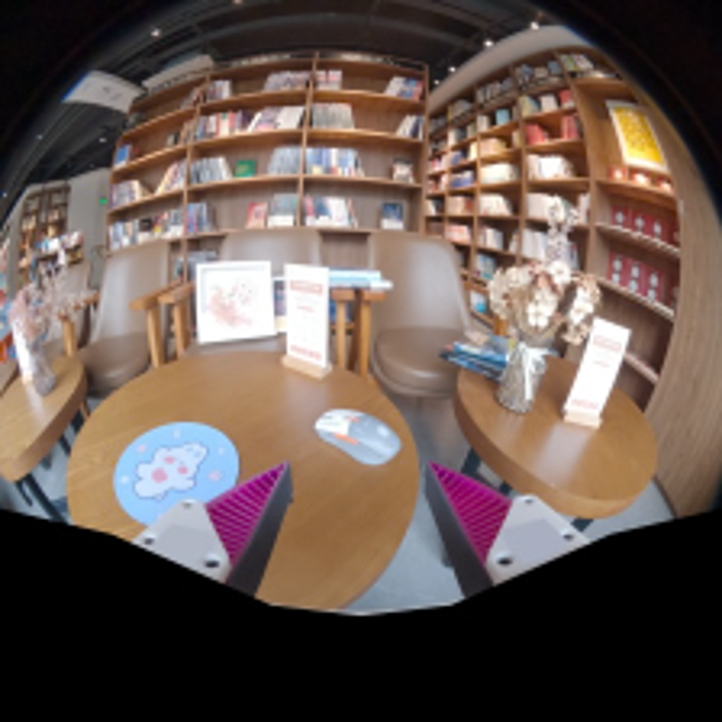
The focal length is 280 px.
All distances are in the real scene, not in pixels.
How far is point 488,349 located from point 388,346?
0.41 meters

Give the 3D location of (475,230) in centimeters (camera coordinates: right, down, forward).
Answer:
(124.6, -140.9, 266.9)

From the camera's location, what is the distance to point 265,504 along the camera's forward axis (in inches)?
4.10

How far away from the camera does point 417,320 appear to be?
1189 mm

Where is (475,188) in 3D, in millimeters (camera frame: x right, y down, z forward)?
(1251, -1874, 2484)

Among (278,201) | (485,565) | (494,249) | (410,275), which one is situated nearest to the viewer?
(485,565)

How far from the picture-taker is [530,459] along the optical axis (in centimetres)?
36.5

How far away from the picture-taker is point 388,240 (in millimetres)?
1153

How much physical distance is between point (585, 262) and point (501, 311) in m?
1.98

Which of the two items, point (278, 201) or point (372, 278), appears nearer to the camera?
point (372, 278)

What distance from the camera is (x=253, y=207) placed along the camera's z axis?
181.6 cm

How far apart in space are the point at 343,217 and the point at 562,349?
1.95 metres

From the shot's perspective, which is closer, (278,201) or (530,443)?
(530,443)

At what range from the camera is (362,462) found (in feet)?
1.19

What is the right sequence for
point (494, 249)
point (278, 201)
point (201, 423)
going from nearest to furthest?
point (201, 423) < point (278, 201) < point (494, 249)

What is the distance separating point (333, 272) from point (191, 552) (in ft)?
2.85

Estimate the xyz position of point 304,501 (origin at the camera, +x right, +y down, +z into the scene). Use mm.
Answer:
(-66, 165, 295)

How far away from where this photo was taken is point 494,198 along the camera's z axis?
7.311 ft

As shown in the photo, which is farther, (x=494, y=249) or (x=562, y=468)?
(x=494, y=249)

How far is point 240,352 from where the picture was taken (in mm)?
637

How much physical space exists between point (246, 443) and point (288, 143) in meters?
2.17

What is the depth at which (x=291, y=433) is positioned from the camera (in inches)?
15.84

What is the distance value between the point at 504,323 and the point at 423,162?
1.39m
